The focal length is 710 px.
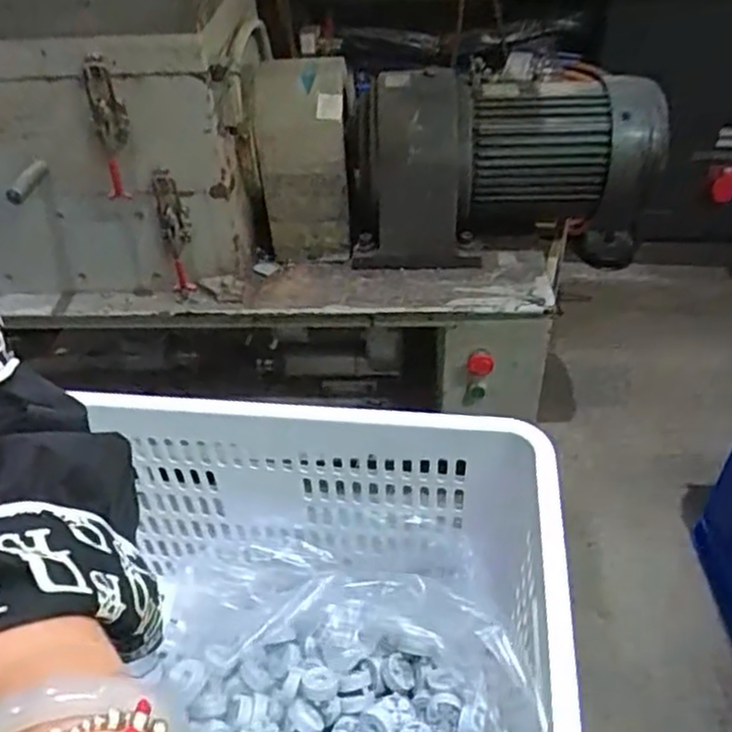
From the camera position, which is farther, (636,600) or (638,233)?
(638,233)

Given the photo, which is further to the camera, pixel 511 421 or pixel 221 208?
pixel 221 208

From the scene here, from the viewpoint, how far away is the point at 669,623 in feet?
3.82

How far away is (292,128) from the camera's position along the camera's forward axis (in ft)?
3.41

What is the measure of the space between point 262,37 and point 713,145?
1210mm

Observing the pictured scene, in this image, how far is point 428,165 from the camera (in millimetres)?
1063

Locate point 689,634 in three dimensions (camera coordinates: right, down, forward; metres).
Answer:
(0.524, 0.434, 1.140)

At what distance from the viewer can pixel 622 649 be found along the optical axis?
116.5 centimetres

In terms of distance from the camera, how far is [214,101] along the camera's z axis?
0.94 metres

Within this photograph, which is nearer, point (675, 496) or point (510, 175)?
point (510, 175)

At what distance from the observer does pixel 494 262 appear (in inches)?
43.73

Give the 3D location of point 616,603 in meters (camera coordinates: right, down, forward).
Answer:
(0.432, 0.408, 1.214)

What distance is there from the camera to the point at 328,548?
749 millimetres

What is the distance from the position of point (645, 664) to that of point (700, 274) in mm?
1070

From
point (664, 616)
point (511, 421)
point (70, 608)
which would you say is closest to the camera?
point (70, 608)

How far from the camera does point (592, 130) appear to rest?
101.9 centimetres

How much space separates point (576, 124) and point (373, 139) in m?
0.31

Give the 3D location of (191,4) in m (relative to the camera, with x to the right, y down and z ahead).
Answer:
(-0.218, -0.452, 0.881)

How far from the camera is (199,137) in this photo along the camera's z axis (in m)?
0.91

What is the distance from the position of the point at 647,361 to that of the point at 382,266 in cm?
86.5

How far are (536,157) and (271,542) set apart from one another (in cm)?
67.2

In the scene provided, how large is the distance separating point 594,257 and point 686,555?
109.4cm

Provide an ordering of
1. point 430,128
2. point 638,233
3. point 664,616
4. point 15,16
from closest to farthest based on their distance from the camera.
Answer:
point 15,16 → point 430,128 → point 664,616 → point 638,233
